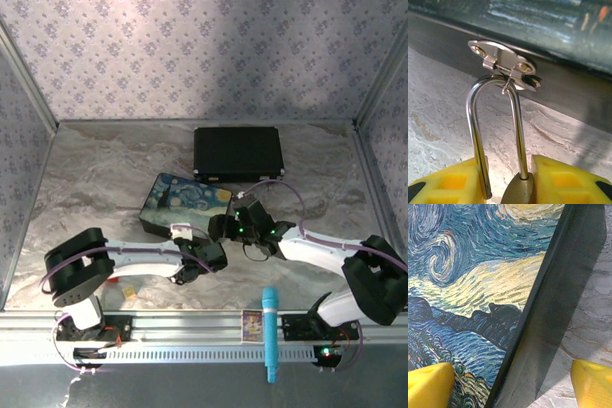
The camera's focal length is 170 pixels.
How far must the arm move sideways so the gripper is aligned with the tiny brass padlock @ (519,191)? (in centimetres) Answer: right: 0.5
